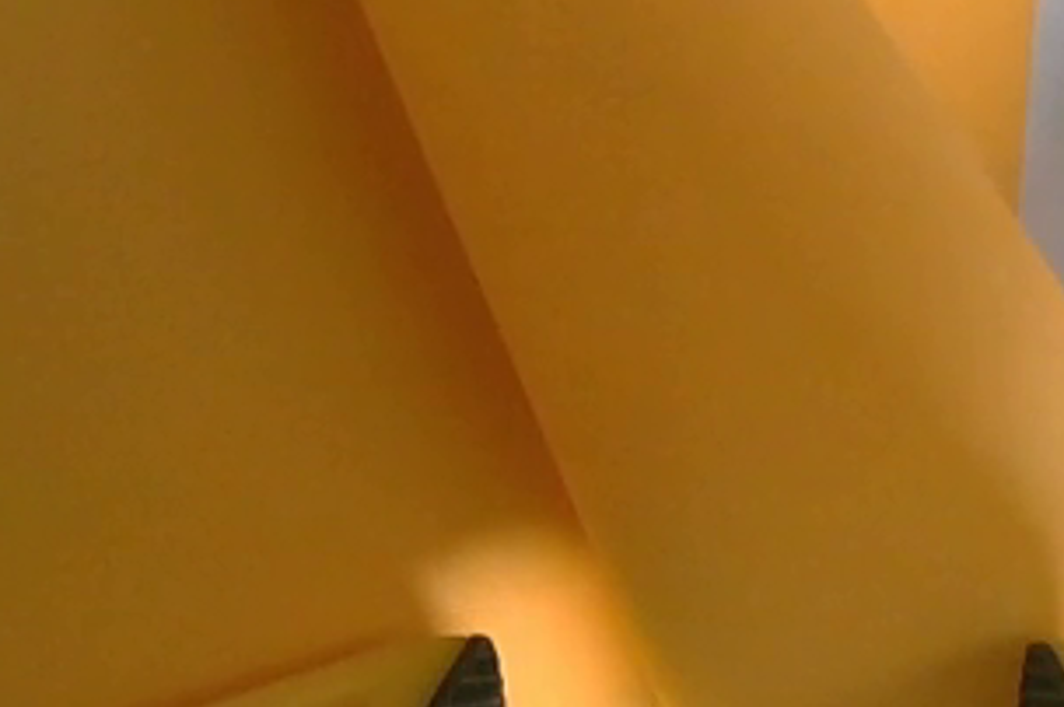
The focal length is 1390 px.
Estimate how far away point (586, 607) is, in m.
0.103
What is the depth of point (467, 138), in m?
0.079
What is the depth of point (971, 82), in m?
0.131
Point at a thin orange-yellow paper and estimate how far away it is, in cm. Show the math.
Pixel: (859, 460)
Opposite edges: (461, 231), (891, 44)
Span in pixels = √((891 − 461)² + (231 − 44)²) = 469 px
Real span ≈ 2.8 cm
Depth = focal length × real span ÷ span in pixels = 1390 × 2.8 ÷ 469 = 8.3 cm
